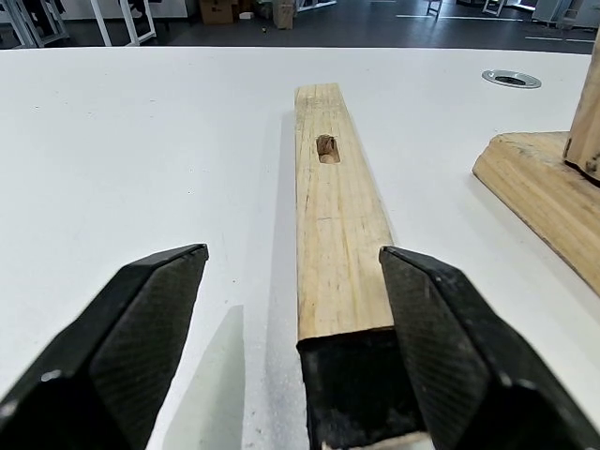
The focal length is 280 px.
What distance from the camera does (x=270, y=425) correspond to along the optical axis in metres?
0.088

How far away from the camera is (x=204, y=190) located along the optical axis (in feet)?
0.543

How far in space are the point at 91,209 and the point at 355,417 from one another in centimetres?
16.4

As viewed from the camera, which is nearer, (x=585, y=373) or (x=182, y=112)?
(x=585, y=373)

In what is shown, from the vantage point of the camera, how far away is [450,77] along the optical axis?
31.1cm

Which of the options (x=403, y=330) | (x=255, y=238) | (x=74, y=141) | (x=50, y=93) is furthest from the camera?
(x=50, y=93)

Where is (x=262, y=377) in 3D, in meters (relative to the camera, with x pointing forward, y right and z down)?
(0.097, -0.013, 0.047)

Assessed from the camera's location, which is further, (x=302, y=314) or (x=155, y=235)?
(x=155, y=235)

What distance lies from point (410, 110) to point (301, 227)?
0.643 feet

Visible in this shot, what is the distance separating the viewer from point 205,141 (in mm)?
204

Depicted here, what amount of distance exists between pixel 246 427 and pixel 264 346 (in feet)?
0.083

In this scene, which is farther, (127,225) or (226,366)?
(127,225)

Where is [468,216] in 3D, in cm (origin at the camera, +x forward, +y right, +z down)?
(15.2, 9.0, -1.3)

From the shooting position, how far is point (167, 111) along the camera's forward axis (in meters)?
0.237

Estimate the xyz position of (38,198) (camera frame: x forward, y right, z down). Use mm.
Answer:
(162, -150, -24)

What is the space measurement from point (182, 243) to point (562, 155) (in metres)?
0.189

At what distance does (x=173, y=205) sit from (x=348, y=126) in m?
0.113

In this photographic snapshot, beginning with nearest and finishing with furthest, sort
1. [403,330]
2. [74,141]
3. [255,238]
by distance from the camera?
[403,330] → [255,238] → [74,141]

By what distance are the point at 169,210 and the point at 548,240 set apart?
189mm

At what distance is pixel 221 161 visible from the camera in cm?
18.7

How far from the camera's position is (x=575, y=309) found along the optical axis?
114mm

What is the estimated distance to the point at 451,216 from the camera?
15.2 cm

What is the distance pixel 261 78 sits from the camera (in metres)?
0.296
